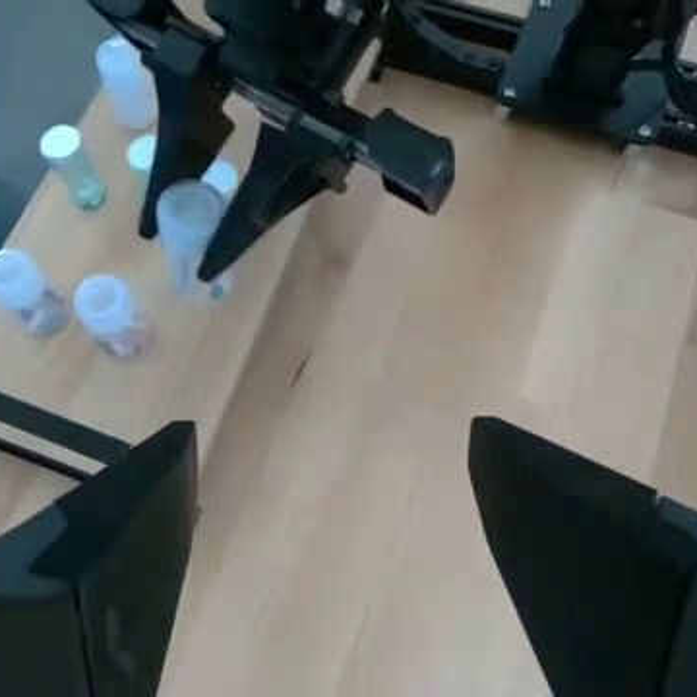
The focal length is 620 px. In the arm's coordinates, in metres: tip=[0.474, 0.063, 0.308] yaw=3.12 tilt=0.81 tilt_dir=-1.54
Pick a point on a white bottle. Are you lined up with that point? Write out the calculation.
White bottle: pixel (105, 308)
Where the gripper would land if lowered vertically: (333, 590)
Offset right in the picture ≈ -0.132 m
Offset up in the picture ≈ 0.148 m
Picture right, in the arm's axes = (cos(yaw), sin(yaw)) = (cos(3.12), sin(3.12)) = (-1.000, 0.022)
Picture up, in the arm's axes = (-sin(yaw), cos(yaw)) = (-0.022, -1.000)
Move = offset right × picture right + offset up × picture up = -0.132 × (-1.000, 0.022) + 0.148 × (-0.022, -1.000) = (0.129, -0.151) m
New position = tip + move = (0.474, 0.063) + (0.129, -0.151) = (0.603, -0.088) m
Distance to move = √(0.129² + (-0.151)²) = 0.199 m
Lined up (within 0.02 m)? 0.199 ≥ 0.02, so no
